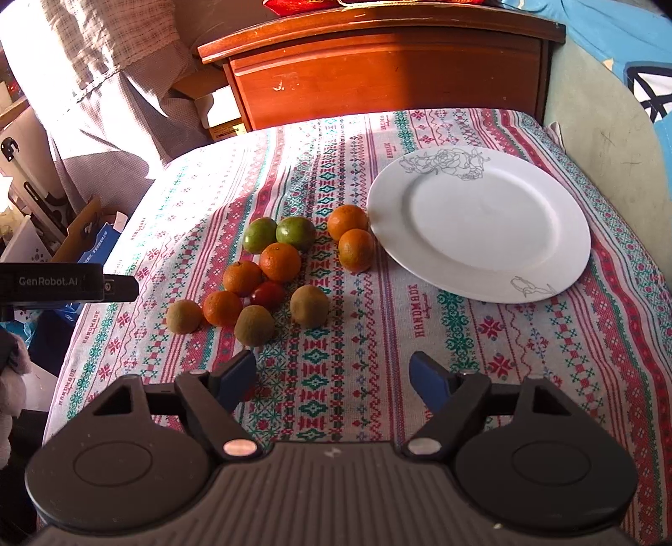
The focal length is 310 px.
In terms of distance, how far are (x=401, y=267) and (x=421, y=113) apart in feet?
0.863

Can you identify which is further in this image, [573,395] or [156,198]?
[156,198]

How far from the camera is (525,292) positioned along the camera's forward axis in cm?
18.4

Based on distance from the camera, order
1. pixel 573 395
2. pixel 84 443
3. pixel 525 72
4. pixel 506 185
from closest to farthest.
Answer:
pixel 84 443
pixel 573 395
pixel 506 185
pixel 525 72

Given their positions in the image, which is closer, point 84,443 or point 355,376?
point 84,443

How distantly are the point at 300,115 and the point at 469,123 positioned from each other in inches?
9.34

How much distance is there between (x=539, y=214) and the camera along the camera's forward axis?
0.236 m

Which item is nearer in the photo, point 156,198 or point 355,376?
point 355,376

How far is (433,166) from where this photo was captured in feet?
0.961

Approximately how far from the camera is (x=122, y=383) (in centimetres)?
7.2

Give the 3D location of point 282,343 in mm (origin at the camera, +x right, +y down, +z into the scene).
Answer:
(-34, 42, 211)

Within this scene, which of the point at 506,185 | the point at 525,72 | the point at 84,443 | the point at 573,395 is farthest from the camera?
the point at 525,72

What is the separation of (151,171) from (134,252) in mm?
322

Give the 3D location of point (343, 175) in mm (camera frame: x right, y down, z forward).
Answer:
(13, -113, 318)

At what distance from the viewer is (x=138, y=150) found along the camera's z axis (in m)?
0.493

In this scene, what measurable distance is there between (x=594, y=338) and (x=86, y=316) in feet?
1.537

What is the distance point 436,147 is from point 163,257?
31.6 cm

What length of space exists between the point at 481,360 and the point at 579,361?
0.246 ft

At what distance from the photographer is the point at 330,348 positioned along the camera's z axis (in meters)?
0.203

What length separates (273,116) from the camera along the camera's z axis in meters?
0.408

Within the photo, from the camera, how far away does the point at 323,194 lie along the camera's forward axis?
12.12 inches

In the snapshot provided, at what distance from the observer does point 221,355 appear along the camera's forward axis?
0.709 ft

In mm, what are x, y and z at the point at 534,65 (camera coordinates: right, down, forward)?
(278, -297, 281)
